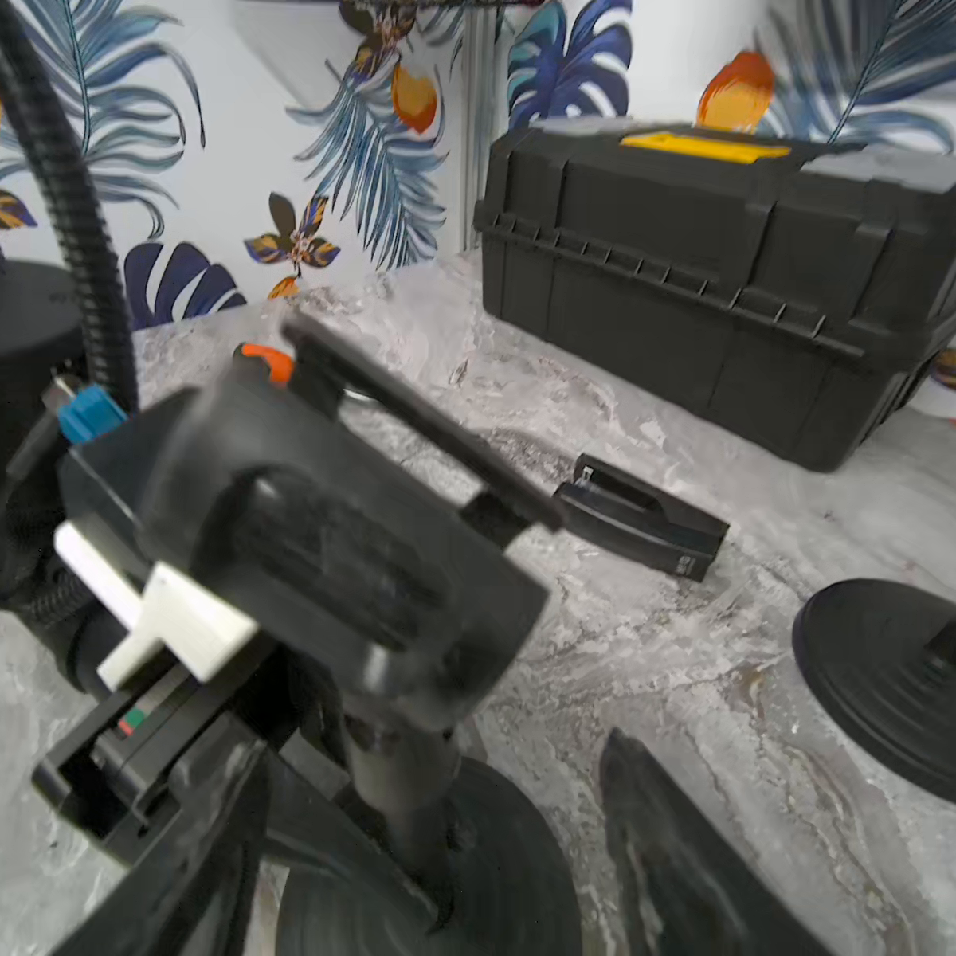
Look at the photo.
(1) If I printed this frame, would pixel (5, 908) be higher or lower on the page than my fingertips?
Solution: lower
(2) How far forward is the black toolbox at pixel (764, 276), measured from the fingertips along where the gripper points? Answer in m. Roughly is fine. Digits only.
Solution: 0.34
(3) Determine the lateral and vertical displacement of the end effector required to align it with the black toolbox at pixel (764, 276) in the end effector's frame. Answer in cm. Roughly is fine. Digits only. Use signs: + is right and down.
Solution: (23, -3)
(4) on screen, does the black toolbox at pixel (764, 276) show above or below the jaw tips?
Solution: above
